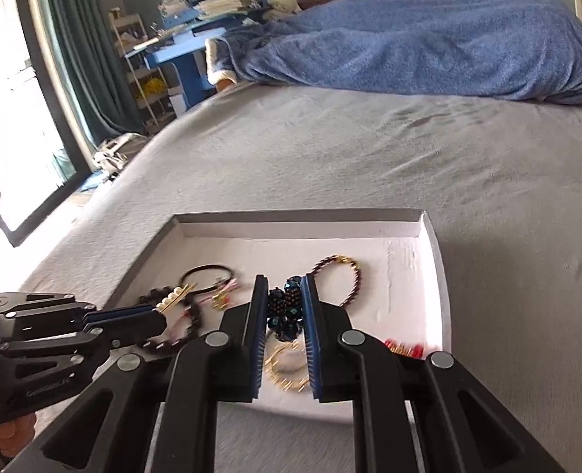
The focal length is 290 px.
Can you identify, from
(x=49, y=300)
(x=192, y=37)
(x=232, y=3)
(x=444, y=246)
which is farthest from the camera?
(x=192, y=37)

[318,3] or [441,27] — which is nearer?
[441,27]

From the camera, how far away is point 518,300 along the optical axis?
0.19m

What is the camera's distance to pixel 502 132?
41.3 cm

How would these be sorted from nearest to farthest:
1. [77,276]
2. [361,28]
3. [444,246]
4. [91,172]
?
[444,246], [77,276], [361,28], [91,172]

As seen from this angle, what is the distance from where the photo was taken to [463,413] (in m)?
0.05

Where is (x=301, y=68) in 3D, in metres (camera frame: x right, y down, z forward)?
(0.038, -0.547, 0.822)

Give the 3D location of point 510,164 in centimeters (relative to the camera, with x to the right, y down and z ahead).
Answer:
(34.1, -10.3, 33.9)

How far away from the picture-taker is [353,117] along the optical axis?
1.846ft

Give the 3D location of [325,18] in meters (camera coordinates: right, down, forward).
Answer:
(0.147, -0.859, 0.895)

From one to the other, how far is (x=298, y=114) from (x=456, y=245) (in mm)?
501

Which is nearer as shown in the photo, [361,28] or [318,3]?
[361,28]

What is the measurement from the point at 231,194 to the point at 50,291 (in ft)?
1.08

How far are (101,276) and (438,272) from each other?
1.292 ft

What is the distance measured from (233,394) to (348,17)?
117.1 cm

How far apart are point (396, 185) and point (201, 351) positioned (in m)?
0.34

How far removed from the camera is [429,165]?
376mm

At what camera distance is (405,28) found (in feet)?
2.32

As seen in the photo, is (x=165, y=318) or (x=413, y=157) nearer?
(x=165, y=318)

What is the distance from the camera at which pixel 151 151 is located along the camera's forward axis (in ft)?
1.99

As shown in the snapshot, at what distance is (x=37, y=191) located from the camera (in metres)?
1.45

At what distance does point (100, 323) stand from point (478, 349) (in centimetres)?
26.1

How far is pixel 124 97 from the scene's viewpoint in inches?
65.16
